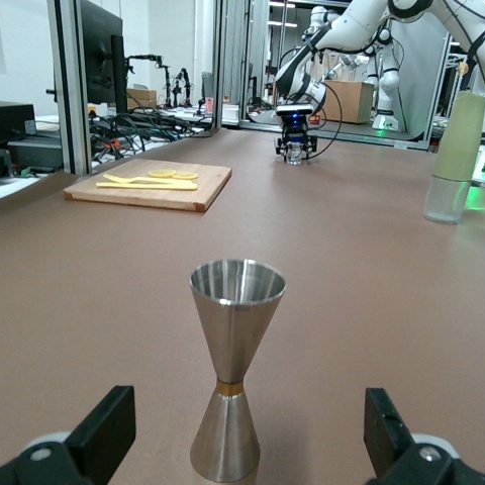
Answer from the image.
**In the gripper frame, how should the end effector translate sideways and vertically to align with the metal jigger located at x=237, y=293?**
left by 0.01 m, up by 0.03 m

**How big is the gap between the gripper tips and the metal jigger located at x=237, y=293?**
0.06 m

